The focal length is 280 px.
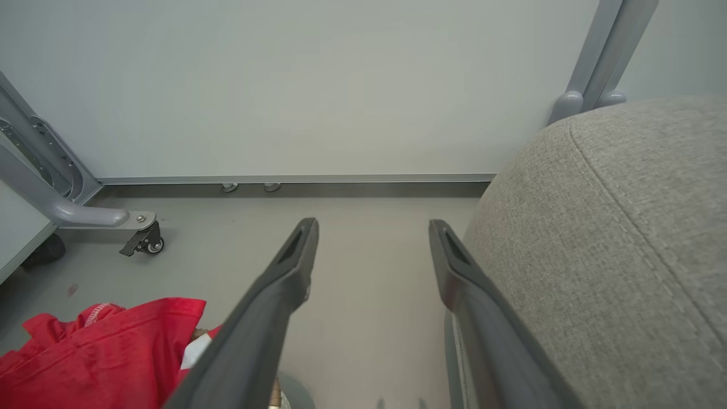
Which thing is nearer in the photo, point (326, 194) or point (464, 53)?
point (464, 53)

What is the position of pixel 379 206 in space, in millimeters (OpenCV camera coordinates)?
(35, 5, 592)

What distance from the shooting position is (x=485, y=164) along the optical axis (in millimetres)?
514

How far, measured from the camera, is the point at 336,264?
19.49 inches

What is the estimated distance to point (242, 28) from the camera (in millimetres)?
382

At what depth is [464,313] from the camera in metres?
0.075

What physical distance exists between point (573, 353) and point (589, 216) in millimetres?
66

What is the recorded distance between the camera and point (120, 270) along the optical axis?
51.9 cm

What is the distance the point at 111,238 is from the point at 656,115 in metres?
0.847

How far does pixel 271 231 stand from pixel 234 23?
360mm

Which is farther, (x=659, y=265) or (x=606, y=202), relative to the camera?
(x=606, y=202)

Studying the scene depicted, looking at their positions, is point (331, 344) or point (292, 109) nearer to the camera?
point (331, 344)

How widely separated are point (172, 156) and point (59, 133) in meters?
0.234

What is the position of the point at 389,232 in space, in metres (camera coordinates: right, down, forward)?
(0.051, 0.056, 0.539)

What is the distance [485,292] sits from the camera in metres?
0.074

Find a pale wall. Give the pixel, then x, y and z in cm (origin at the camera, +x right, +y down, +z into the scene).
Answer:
(341, 86), at (-3.5, -18.5, 43.1)

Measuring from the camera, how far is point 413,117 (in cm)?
46.0

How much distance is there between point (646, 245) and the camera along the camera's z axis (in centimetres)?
11.2
